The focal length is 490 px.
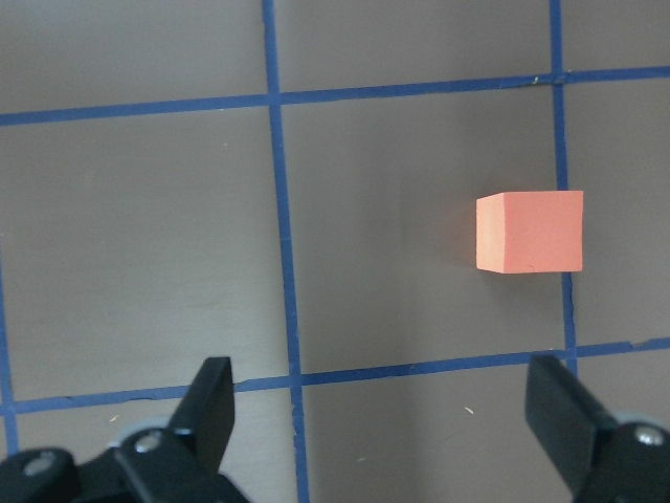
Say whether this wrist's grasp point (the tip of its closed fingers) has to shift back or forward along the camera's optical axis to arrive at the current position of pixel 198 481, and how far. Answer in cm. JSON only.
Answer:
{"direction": "back", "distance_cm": 7.8}

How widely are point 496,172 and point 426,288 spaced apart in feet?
0.384

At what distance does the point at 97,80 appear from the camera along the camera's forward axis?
405 mm

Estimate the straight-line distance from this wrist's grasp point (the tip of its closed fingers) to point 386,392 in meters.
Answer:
0.279

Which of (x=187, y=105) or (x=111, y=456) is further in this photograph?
(x=187, y=105)

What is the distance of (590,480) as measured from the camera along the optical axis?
0.264ft

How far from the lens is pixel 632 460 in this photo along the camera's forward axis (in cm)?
9.1

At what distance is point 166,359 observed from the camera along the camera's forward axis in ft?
1.360

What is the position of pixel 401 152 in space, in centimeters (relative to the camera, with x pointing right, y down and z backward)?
(4.9, -8.3, -41.8)

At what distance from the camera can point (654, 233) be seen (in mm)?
429

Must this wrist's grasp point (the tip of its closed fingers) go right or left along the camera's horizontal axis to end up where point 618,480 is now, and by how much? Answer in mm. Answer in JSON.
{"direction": "right", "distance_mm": 34}

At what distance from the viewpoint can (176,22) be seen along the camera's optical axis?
1.332 feet

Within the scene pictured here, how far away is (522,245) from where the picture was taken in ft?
1.197

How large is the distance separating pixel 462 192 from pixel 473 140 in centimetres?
4.5

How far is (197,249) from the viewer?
0.413 metres

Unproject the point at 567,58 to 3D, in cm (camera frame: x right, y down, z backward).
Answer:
(19.3, -16.5, -42.0)

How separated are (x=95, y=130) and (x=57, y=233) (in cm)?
9.2

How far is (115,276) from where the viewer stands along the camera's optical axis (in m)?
0.411

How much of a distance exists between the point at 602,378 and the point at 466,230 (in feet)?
0.590

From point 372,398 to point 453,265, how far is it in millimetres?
135

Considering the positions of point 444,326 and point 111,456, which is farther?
point 444,326

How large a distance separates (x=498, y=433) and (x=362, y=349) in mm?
141

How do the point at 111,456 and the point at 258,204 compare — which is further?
the point at 258,204

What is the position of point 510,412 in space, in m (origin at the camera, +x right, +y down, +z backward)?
(0.146, 0.142, -0.428)

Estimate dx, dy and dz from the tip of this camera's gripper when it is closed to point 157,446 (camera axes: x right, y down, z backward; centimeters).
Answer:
(-4.9, 0.1, 6.1)
